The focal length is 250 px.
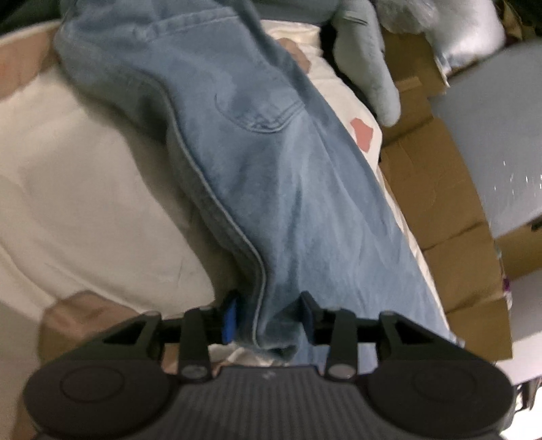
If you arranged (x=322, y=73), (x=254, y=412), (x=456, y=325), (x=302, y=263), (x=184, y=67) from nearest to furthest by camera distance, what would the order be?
1. (x=254, y=412)
2. (x=184, y=67)
3. (x=302, y=263)
4. (x=322, y=73)
5. (x=456, y=325)

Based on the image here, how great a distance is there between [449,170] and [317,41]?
433mm

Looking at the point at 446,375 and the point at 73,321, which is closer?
the point at 446,375

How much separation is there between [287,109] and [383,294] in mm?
252

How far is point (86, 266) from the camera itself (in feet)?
0.33

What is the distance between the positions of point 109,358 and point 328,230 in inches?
8.77

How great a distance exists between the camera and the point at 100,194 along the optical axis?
0.395ft

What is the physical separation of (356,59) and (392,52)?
202 millimetres

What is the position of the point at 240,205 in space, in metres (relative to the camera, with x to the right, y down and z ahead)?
(-0.015, -0.015, 0.140)

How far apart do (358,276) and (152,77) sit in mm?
263

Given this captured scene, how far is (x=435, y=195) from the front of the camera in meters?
0.53

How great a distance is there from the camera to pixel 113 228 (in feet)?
0.39

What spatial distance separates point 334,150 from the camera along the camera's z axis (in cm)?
31.5

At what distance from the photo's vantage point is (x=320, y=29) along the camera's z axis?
360 millimetres

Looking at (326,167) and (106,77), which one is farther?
(326,167)

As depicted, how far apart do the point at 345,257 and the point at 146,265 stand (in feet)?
0.64

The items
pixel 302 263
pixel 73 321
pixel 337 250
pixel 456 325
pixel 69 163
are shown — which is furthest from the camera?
pixel 456 325

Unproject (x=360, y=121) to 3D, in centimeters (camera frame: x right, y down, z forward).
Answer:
(16.1, -19.2, 37.6)

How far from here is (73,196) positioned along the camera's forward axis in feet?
0.35

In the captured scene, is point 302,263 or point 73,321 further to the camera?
point 302,263

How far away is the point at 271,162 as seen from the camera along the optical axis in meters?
0.17

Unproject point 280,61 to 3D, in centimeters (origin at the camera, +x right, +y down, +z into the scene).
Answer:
(1.8, -22.8, 27.6)

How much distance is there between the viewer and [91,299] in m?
0.10
